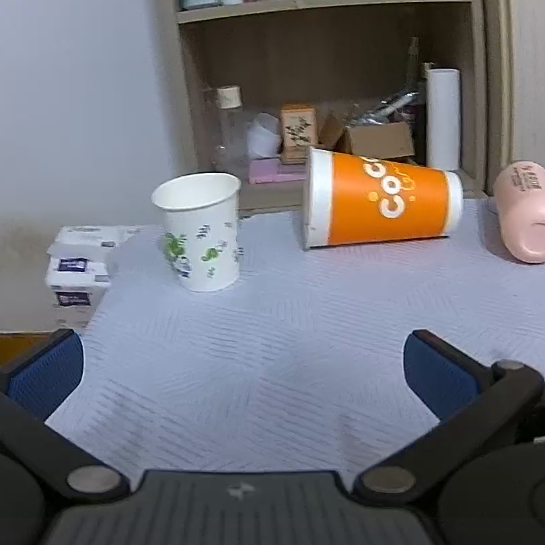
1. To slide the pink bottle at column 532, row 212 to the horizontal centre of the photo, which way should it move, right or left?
left
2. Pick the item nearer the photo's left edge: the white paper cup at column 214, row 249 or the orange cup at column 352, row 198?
the white paper cup
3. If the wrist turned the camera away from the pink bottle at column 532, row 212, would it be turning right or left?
left
